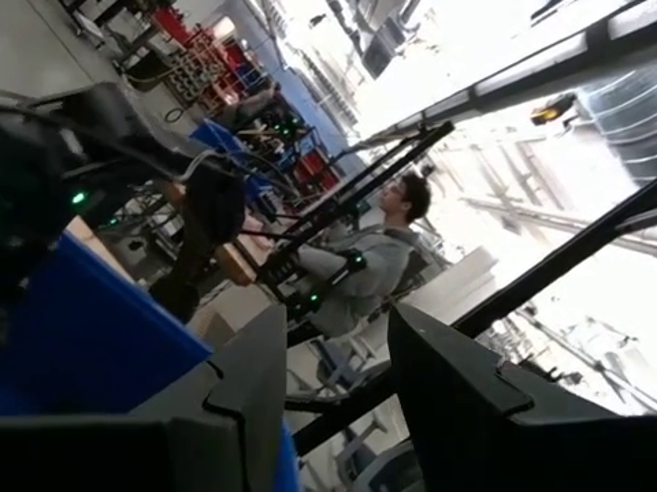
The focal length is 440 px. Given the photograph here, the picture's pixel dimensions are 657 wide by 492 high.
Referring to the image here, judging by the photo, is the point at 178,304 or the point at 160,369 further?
the point at 178,304

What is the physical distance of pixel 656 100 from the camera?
211.2cm

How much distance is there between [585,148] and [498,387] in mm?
3749

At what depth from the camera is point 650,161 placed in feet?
7.434

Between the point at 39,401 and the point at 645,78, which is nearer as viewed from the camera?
the point at 39,401

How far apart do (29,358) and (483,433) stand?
1.868ft

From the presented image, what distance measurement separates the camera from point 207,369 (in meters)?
0.069

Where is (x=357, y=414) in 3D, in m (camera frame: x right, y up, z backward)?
(0.052, -0.307, -0.805)

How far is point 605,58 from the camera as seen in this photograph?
1.560 m

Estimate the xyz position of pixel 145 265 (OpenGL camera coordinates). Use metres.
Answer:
(-1.159, -0.125, -2.749)

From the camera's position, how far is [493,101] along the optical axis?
250.0cm

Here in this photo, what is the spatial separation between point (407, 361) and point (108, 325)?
495mm

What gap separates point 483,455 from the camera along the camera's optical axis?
0.213 ft

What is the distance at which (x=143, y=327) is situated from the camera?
0.510 metres

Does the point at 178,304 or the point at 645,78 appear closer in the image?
the point at 178,304

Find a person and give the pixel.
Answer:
(392,234)

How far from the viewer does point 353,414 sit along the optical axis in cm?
80.7

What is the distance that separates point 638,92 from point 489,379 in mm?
2601
